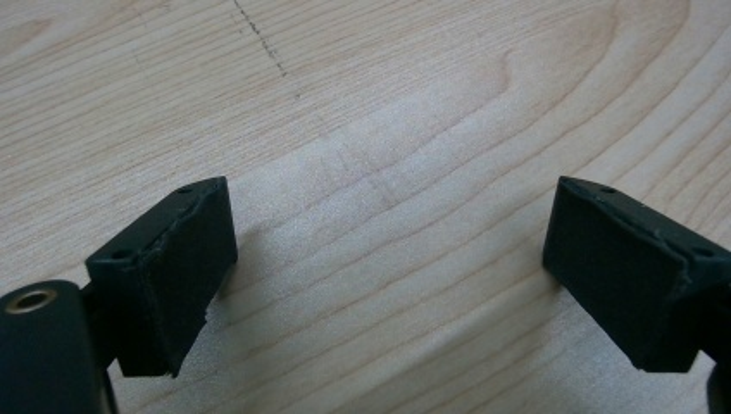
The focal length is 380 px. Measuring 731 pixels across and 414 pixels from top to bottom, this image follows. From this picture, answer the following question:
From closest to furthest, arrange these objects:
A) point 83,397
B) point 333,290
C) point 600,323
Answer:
point 83,397 → point 600,323 → point 333,290

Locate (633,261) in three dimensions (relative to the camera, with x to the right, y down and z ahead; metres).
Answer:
(0.047, 0.010, 0.066)

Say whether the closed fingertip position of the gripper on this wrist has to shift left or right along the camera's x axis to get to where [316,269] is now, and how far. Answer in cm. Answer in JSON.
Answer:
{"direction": "left", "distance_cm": 2.3}

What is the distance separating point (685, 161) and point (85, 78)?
0.196 meters

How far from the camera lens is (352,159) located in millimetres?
113

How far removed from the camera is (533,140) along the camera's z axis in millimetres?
117

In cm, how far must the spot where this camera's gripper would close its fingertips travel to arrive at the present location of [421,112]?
3.5

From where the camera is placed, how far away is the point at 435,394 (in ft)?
0.286

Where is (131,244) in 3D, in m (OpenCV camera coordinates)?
(-0.039, 0.006, 0.062)

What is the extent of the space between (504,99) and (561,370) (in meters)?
0.082

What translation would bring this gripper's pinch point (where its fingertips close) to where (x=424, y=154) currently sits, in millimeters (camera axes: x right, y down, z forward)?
(8, -18, 3)

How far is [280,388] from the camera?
0.087 metres

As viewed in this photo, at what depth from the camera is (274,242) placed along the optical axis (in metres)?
0.102

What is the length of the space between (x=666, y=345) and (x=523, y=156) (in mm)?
65

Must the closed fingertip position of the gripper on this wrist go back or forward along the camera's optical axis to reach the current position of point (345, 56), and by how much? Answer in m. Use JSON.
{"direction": "forward", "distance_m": 0.019}

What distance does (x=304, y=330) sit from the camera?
0.093 metres

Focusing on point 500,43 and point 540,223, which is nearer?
point 540,223

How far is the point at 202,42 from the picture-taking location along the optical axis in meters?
0.132

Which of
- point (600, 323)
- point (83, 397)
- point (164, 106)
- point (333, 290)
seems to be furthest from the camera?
point (164, 106)

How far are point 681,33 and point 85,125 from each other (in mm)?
210

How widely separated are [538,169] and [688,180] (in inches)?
1.78

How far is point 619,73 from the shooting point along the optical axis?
0.424 feet

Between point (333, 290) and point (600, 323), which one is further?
point (333, 290)

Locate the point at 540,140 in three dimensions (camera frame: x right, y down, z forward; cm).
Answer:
(5.5, -2.1, 11.7)

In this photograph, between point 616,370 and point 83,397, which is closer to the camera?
point 83,397

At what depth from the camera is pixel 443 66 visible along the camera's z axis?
0.129 meters
